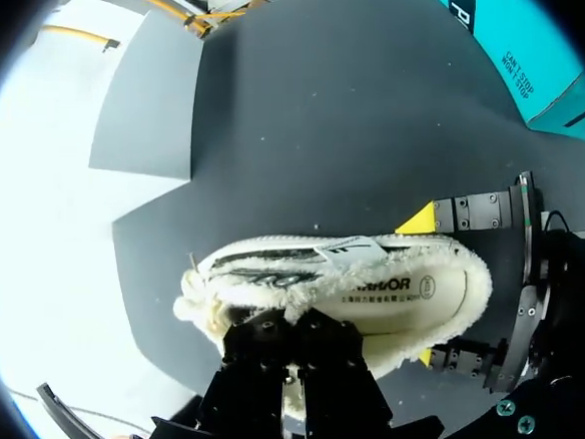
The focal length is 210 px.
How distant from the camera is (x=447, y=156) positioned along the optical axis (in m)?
0.135

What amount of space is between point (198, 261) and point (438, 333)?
25.6 cm

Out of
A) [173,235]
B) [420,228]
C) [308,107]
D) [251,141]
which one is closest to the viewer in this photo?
[420,228]

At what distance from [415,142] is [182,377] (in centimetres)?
50.5

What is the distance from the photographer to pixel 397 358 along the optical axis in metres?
0.103

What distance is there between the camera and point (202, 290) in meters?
0.149

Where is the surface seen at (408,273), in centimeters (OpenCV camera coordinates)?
(7.6, 3.4, 12.0)

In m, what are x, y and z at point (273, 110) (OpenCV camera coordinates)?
(-0.019, -0.114, 0.200)

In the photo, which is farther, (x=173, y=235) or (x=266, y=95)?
(x=173, y=235)

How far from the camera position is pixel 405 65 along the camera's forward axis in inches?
5.63

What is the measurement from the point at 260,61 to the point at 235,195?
174 mm

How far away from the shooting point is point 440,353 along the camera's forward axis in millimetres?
95

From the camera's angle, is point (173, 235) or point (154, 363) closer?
point (173, 235)

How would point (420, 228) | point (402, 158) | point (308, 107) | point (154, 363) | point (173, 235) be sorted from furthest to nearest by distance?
point (154, 363)
point (173, 235)
point (308, 107)
point (402, 158)
point (420, 228)

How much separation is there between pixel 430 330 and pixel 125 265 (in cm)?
51.6

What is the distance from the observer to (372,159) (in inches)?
6.40

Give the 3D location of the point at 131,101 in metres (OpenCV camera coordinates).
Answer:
(-0.182, -0.137, 0.160)

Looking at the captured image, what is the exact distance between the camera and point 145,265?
302 millimetres

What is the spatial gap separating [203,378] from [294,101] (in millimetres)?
414

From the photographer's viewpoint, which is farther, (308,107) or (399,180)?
(308,107)

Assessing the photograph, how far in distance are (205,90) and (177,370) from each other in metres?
0.490

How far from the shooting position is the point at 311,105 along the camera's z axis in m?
0.183

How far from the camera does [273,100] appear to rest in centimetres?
20.0
